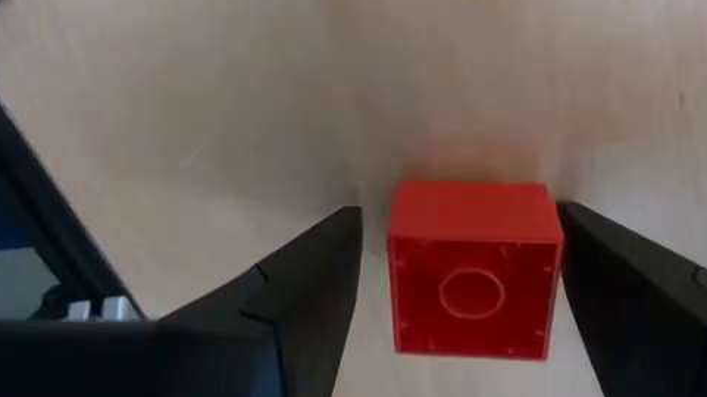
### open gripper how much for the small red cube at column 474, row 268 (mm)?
My estimate is 30 mm.

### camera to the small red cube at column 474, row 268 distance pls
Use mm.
86 mm or so.

